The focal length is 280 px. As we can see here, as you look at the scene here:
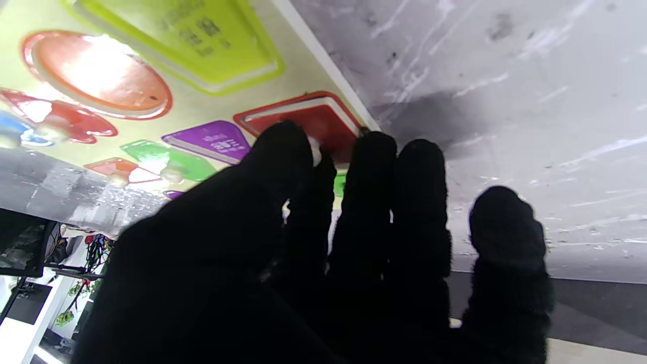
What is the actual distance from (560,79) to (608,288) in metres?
0.421

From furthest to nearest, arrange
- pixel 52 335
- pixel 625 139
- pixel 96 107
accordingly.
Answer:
1. pixel 52 335
2. pixel 96 107
3. pixel 625 139

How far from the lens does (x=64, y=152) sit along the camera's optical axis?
18.7 cm

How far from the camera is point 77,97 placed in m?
0.119

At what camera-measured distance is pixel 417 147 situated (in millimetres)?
101

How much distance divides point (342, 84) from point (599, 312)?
462 millimetres

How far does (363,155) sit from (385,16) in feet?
0.161

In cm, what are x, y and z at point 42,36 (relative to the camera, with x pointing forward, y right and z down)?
(8.9, -9.4, -4.7)

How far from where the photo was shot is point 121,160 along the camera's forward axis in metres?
0.181

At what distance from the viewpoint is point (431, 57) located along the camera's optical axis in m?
0.078

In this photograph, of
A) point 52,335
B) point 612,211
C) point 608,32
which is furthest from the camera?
point 52,335

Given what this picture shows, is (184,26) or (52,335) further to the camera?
(52,335)

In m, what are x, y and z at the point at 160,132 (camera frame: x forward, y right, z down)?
(0.137, -0.083, -0.023)

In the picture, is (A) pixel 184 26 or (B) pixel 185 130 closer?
(A) pixel 184 26

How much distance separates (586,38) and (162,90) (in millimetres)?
133

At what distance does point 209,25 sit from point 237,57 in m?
0.012

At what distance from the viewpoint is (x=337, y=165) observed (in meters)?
0.133

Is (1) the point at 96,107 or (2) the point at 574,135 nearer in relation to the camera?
(2) the point at 574,135

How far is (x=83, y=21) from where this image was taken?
8.1cm

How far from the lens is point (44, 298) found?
84.24 inches

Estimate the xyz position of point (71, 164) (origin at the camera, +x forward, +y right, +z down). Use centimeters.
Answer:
(20.9, -19.6, -1.0)

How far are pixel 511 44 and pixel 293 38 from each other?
57 mm

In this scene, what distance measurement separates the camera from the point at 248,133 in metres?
0.123
